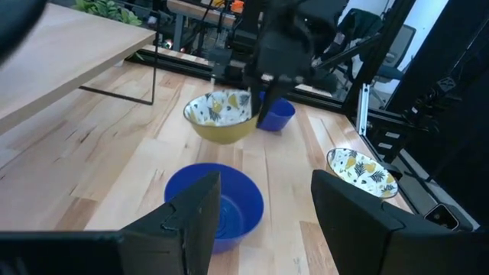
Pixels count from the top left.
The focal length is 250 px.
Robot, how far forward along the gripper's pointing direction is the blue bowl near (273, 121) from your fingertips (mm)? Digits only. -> 437
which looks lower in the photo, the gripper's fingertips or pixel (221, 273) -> pixel (221, 273)
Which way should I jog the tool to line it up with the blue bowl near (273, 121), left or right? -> right
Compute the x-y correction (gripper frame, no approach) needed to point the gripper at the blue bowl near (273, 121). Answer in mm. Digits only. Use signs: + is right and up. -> (50, -95)
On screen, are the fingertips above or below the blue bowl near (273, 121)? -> below
